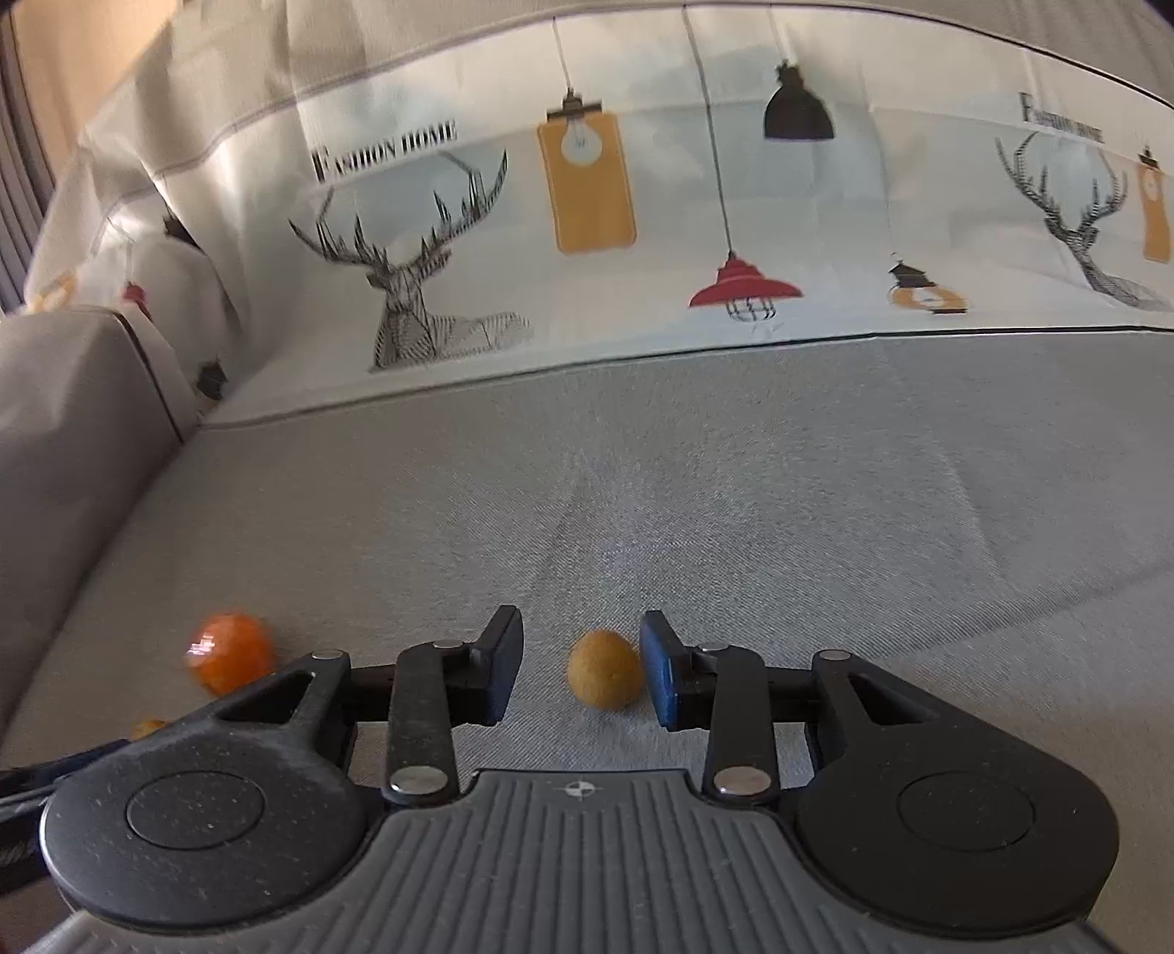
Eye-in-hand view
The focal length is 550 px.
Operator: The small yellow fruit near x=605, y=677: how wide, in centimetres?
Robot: 2.5
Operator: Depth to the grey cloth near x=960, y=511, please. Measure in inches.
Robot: 8.0
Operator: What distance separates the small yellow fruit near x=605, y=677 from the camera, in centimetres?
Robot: 17.6
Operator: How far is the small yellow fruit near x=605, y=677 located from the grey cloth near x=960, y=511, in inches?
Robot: 6.7
